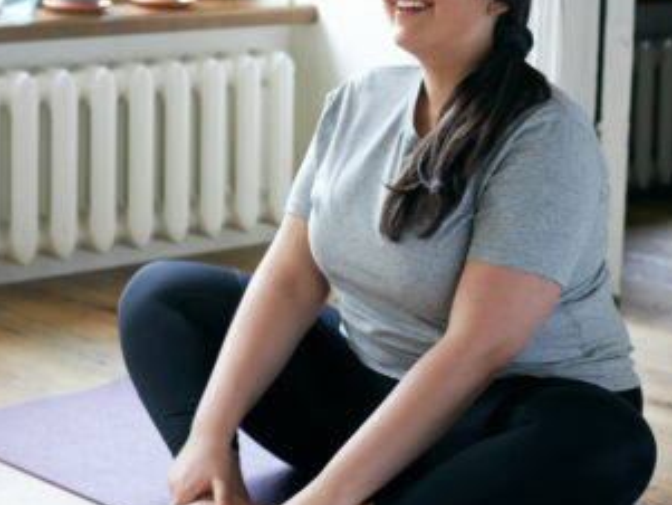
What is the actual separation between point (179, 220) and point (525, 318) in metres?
1.93

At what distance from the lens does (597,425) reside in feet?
6.88

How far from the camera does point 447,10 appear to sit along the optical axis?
216 cm

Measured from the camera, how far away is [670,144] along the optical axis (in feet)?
16.6

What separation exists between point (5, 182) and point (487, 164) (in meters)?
1.81

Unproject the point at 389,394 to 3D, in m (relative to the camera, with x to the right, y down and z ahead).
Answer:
(0.07, 0.17, 2.22)

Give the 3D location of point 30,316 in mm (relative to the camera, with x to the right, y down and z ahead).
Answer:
(-594, 124, 3491)

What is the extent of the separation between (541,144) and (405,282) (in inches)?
9.6

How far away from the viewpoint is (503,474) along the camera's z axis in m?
2.08

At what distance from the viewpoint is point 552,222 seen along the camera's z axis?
2092 millimetres

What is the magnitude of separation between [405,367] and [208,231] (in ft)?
5.82

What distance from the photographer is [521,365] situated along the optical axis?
2226 millimetres

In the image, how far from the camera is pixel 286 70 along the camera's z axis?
4.04 metres

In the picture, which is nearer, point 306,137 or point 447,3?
point 447,3

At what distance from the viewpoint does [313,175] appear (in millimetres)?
2375

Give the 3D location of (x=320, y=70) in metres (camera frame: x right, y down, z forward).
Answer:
(-0.04, -0.42, 4.14)

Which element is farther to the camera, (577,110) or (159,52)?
(159,52)

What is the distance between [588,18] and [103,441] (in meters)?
1.42

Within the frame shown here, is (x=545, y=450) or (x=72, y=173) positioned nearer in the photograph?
(x=545, y=450)

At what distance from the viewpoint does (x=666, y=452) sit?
276 centimetres

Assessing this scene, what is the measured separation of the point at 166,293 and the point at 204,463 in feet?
0.97
